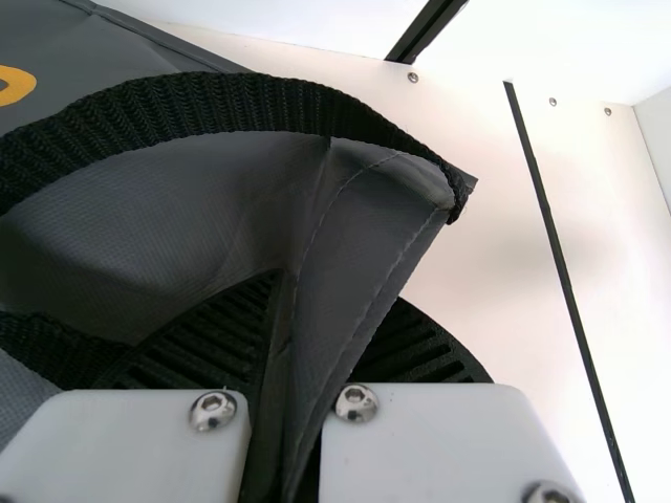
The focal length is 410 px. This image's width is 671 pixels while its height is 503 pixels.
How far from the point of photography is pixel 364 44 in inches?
17.55

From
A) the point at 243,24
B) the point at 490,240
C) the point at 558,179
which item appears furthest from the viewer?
the point at 558,179

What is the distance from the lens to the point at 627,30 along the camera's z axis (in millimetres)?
503

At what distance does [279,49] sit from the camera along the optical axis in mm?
414

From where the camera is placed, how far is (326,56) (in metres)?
0.438

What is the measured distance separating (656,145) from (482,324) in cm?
51.1

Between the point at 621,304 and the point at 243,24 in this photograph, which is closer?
the point at 243,24

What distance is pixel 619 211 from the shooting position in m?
0.597

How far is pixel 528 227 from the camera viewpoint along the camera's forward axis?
0.502 m

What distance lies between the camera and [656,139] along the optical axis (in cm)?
67.1

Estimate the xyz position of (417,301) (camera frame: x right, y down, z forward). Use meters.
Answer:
(0.081, 0.055, 0.404)

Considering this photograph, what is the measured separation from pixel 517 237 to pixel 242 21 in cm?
38.2

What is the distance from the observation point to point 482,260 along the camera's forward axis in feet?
1.493

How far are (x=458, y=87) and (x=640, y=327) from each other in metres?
0.403

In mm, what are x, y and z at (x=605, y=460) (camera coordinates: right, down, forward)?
(302, 242, 454)

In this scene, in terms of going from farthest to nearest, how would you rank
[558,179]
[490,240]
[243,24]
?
[558,179], [490,240], [243,24]

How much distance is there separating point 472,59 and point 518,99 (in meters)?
0.106

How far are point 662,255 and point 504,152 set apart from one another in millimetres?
323

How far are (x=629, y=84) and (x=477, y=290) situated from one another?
465 mm

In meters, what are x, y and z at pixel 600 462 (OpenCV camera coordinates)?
(0.294, 0.242, 0.450)

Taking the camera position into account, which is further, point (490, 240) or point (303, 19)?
point (490, 240)

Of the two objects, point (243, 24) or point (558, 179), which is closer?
point (243, 24)

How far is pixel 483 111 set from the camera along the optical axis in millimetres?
525
